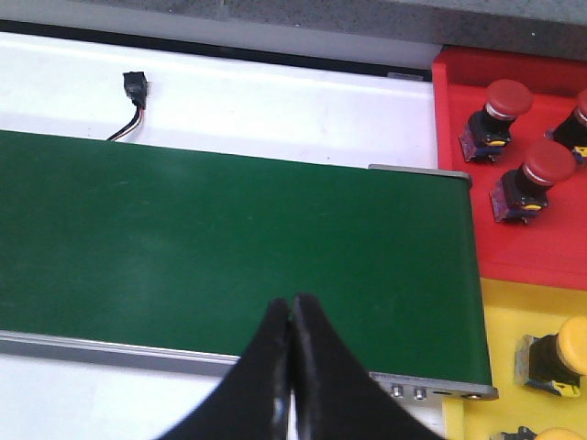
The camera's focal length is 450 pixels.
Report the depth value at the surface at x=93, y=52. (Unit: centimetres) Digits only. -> 48.5
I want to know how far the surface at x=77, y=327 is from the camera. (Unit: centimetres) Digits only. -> 27.4
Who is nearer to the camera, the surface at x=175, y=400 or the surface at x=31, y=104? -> surface at x=175, y=400
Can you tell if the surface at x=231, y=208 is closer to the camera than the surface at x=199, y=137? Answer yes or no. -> yes
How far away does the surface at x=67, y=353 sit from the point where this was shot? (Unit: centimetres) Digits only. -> 29.6
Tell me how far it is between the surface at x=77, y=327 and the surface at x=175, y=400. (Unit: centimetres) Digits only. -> 9.1
